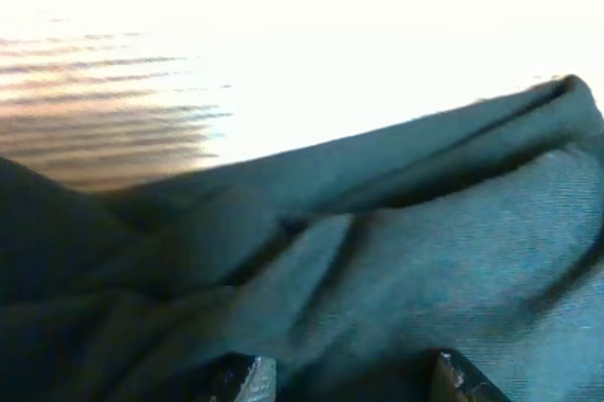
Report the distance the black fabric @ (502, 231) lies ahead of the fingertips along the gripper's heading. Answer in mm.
about 36 millimeters

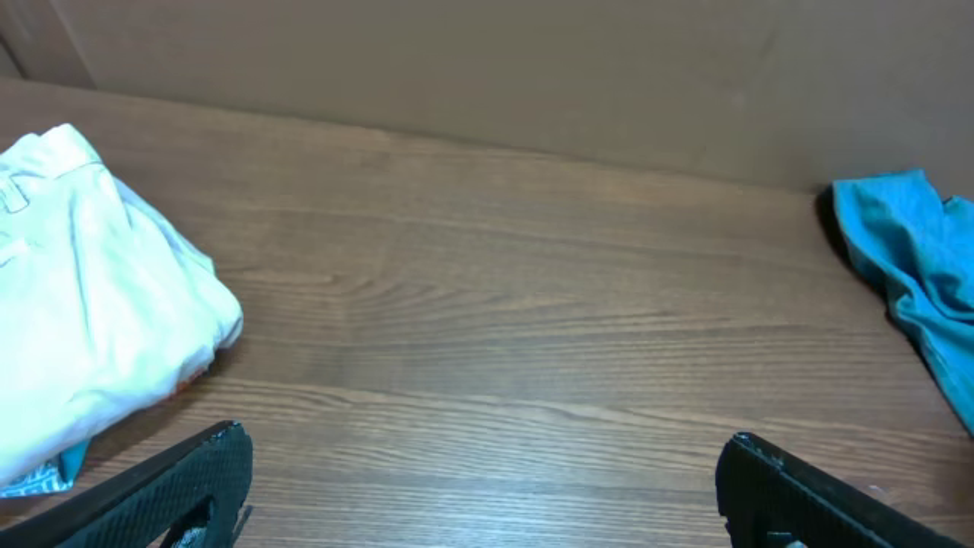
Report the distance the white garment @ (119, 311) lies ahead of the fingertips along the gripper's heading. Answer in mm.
about 219 millimeters

